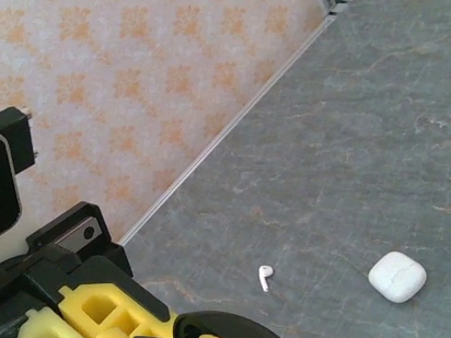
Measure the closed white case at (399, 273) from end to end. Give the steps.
True size ≈ 4.5 cm
Endpoints: (380, 293), (413, 260)
Size in pixels = √((413 - 380)² + (293 - 260)²) = 47 px
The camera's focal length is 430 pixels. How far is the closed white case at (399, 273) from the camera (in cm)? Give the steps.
Depth = focal length × true size / size in pixels = 430 × 4.5 / 47 = 41.2 cm
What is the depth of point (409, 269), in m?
0.41
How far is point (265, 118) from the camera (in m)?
0.70
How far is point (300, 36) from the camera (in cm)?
82.7
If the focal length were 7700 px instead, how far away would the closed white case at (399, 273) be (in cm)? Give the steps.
Depth = focal length × true size / size in pixels = 7700 × 4.5 / 47 = 737.2 cm
